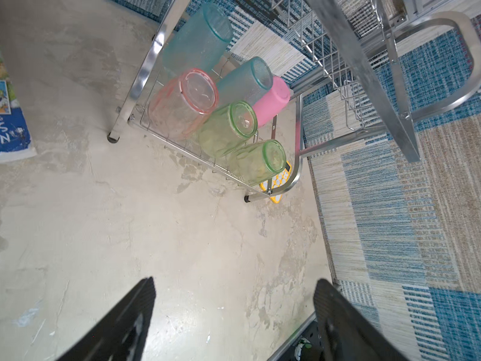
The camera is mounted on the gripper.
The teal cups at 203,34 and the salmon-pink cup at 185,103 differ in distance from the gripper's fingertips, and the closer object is the salmon-pink cup.
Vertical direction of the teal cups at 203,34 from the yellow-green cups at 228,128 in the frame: up
